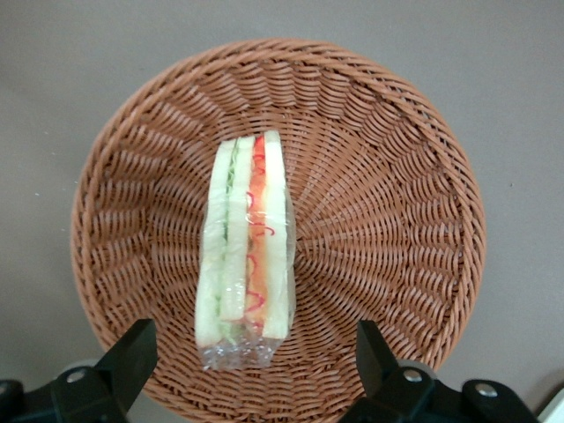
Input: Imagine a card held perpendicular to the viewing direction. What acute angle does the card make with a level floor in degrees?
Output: ~8 degrees
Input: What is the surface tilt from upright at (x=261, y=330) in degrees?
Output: ~77 degrees
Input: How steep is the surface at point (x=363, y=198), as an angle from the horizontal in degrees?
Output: ~7 degrees
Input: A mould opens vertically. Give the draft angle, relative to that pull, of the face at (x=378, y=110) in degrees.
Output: ~26 degrees
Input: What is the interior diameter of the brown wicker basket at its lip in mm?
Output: ~266mm
